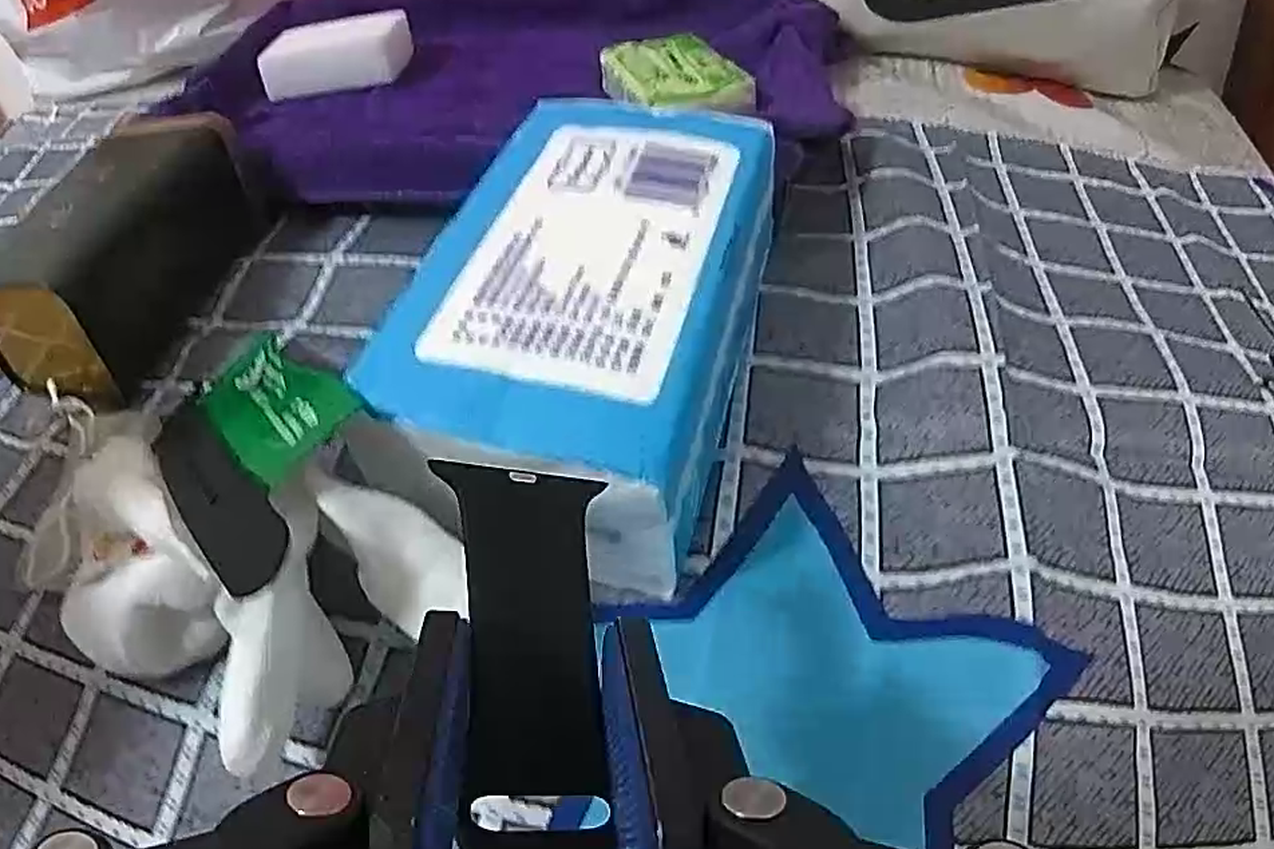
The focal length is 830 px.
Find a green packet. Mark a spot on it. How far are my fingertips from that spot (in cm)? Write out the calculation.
Where the fingertips would meet: at (543, 657), depth: about 12.9 cm
Green packet: at (273, 411), depth: about 20.4 cm
Forward = object depth - fingertip depth = 20.4 - 12.9 = 7.5 cm
Right of the fingertips: about -6.8 cm
Down from the fingertips: about -4.1 cm
Total distance = sqrt(forward^2 + right^2 + down^2) = sqrt(7.5^2 + (-6.8)^2 + (-4.1)^2) = 10.9 cm
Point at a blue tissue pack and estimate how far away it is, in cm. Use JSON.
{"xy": [588, 310], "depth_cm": 21.0}
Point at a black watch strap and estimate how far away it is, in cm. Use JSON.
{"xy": [527, 591], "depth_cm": 13.1}
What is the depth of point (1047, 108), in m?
0.368
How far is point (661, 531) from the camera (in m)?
0.192
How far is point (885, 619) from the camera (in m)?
0.200
